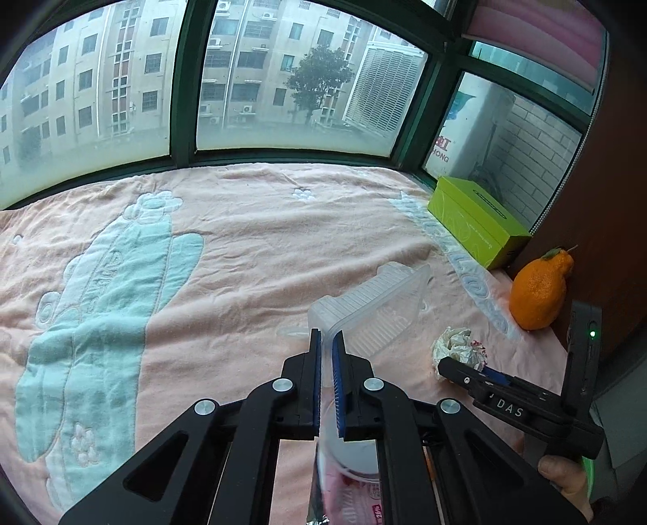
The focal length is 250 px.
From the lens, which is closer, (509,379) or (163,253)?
(509,379)

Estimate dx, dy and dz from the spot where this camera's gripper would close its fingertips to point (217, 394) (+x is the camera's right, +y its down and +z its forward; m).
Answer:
(-0.086, 0.063, 0.044)

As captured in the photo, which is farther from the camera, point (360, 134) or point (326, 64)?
point (360, 134)

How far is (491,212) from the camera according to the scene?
1.288 ft

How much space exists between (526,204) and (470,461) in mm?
1230

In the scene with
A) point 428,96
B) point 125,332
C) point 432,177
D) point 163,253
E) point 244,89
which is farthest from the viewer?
point 432,177

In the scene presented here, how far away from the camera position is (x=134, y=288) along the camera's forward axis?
216mm

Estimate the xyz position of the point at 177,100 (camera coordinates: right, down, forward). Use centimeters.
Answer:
(-26.8, -32.2, 31.5)

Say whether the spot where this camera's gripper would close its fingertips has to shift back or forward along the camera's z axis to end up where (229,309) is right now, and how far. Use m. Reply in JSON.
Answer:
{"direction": "forward", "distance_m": 0.096}

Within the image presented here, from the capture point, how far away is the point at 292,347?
0.733 feet

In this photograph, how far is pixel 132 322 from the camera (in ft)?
0.61

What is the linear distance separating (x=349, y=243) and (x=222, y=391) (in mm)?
256

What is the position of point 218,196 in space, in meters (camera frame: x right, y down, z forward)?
(-0.168, -0.127, 0.365)

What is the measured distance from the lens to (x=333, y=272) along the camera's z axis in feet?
0.97

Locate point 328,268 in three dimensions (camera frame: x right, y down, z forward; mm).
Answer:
(7, -7, 300)

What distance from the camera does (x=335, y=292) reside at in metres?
0.28

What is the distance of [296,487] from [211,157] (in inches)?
21.99

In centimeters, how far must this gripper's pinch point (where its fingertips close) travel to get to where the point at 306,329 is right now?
11.2

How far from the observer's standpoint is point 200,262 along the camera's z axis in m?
0.27

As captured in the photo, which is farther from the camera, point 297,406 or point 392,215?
point 392,215

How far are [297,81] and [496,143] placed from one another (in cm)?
87.7

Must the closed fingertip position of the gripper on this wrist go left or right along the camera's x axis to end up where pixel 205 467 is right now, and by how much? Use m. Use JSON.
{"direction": "left", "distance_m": 0.030}

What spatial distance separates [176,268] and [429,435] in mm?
286

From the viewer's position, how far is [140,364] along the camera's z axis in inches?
6.55

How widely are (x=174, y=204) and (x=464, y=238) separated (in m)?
0.53

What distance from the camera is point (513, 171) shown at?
82.3 centimetres

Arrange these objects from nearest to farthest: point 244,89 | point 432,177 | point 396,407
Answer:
point 396,407 → point 244,89 → point 432,177
